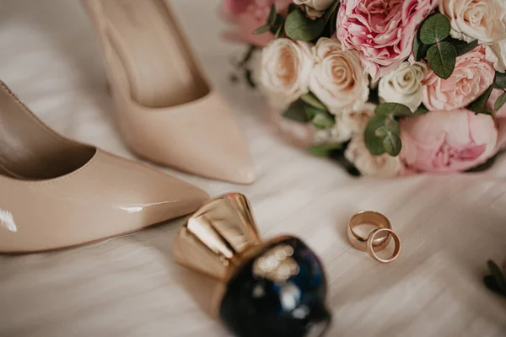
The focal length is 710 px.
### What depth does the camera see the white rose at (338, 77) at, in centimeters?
About 55.3 centimeters from the camera.

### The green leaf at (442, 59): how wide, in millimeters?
26 millimeters, roughly.

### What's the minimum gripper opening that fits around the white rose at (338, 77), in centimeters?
I'd put it at 4.4 centimeters.

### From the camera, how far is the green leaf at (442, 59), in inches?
The green leaf at (442, 59) sits about 20.1 inches away.

